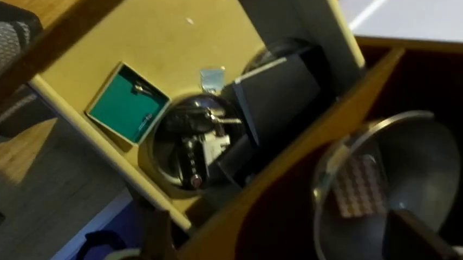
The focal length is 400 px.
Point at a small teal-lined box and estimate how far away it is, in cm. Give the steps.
Pixel: (126, 108)
Opposite edges: (102, 86), (153, 123)
Size in pixels = sqrt((153 - 102)^2 + (123 - 86)^2) = 63 px
Actual size ≈ 7.2 cm
Distance = focal length * actual size / size in pixels = 400 * 7.2 / 63 = 45.7 cm
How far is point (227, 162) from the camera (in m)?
0.506
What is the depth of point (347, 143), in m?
0.418
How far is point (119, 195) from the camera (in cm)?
159.6
